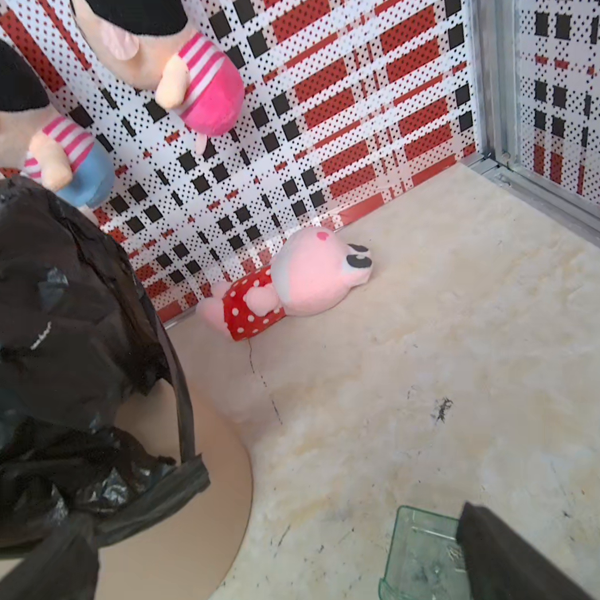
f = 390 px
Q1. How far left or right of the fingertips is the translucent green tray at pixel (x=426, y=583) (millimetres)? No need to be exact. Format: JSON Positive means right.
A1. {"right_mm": 104}

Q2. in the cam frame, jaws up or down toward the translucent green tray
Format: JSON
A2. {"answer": "down"}

